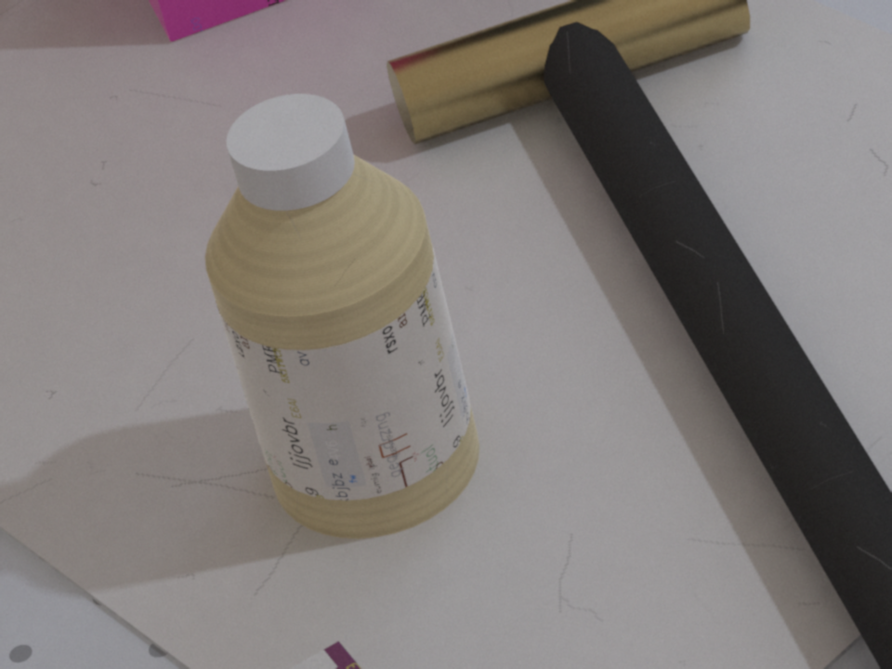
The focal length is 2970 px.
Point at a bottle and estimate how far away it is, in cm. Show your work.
Location: (338, 327)
Opposite edges: (229, 346), (441, 283)
Span in pixels = √((441 - 229)² + (346 - 283)²) = 221 px
True span ≈ 5.7 cm
Distance = focal length · true span / span in pixels = 2970 · 5.7 / 221 = 76.6 cm
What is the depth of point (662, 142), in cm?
86.0
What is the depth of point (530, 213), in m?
0.884
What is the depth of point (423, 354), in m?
0.767
